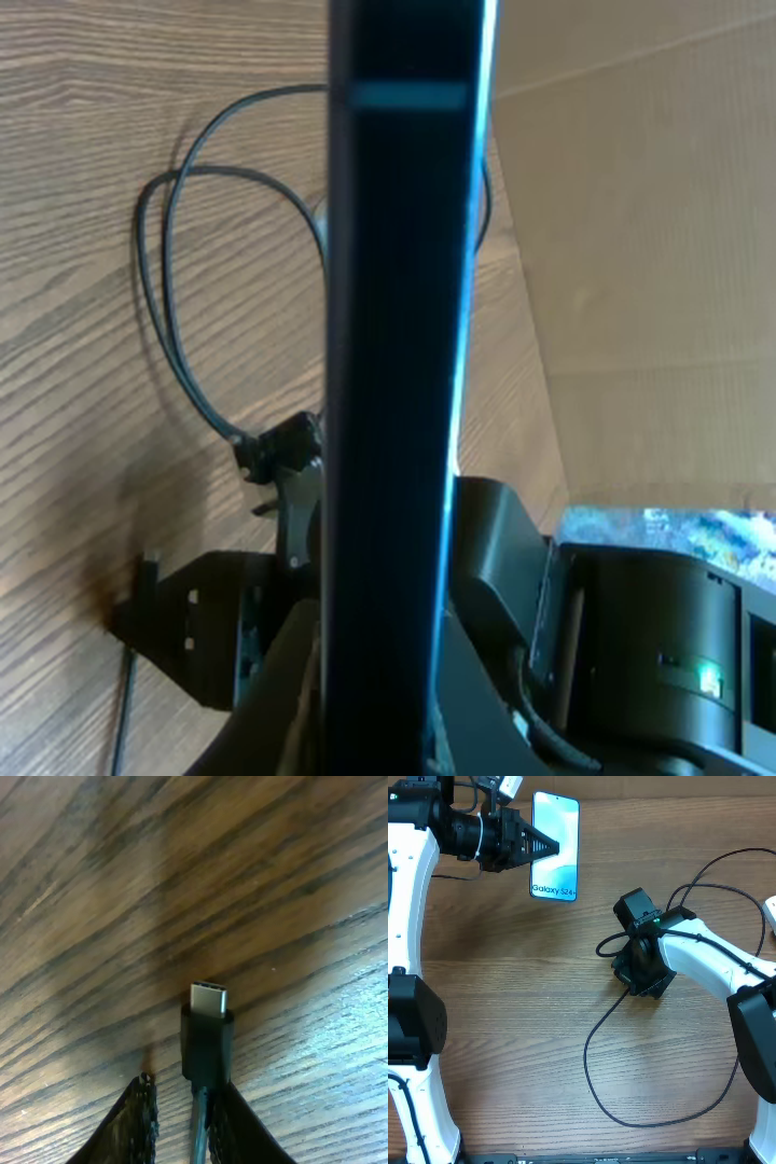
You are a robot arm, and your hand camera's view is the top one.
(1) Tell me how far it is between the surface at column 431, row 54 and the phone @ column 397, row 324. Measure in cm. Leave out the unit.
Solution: 1.7
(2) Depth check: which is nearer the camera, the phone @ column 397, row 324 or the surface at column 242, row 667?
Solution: phone @ column 397, row 324
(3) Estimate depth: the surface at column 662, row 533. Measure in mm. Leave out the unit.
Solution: 1056
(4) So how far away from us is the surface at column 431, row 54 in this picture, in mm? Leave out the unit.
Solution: 41
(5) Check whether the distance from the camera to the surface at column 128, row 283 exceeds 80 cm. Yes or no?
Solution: no
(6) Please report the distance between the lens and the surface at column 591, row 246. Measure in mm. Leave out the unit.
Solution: 923
